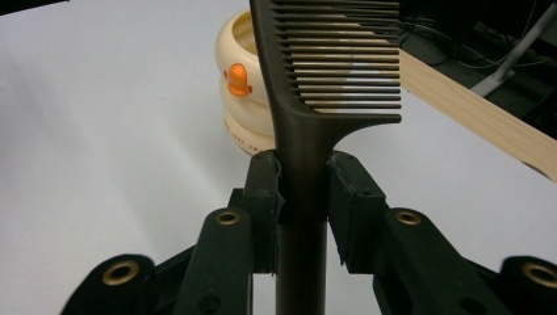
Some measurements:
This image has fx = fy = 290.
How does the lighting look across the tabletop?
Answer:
Soft and fairly even
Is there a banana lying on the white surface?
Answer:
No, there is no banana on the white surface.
Estimate the real-world distance between the cup @ <243, 99> and the comb @ <309, 118>. Reply in plain English.
Answer:
It's about 137 mm.
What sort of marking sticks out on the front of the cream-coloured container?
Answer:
An orange beak-like shape
Distance of the cup @ <243, 99> from the lens? Reply in plain English.
Answer:
Around 206 mm.
Pixel <229, 162>: how much farther than pixel <168, 226>? Reply in plain English.
Answer:
Approximately 37 mm.
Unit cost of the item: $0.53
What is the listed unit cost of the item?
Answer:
The listed unit cost is $0.53.
